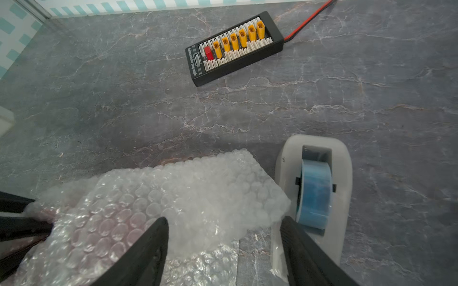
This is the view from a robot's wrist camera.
Whether the black connector board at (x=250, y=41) is to the gripper's right. Answer: Yes.
In the wrist camera image, does the gripper need to move up or down to point straight at the black connector board? Answer in a sentence. Answer: As shown by the wrist cam, the gripper reaches the black connector board in aim by moving up.
How much does the wrist need to advance for the fingertips to be even with the black connector board? Answer in a sentence. Answer: Counting only the direction the gripper points, the black connector board is ahead of the jaw tips by 220 millimetres.
